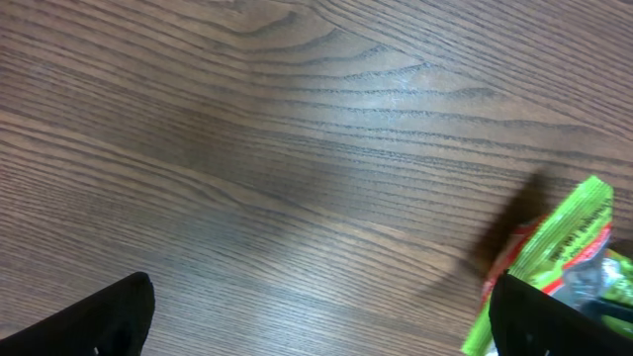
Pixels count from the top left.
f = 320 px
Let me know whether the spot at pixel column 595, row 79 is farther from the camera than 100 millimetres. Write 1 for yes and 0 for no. 1
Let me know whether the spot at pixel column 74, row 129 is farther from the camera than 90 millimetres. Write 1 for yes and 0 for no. 1
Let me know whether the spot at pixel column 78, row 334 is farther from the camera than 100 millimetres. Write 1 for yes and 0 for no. 0
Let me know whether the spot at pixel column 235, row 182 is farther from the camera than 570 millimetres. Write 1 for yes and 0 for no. 0
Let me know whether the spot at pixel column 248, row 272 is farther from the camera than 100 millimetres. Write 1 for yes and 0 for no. 1
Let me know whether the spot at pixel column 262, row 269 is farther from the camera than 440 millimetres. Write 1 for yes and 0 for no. 0
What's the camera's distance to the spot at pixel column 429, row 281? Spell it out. Two hundred fifty-six millimetres
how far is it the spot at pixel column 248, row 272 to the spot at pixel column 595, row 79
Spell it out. Two hundred eighty-nine millimetres
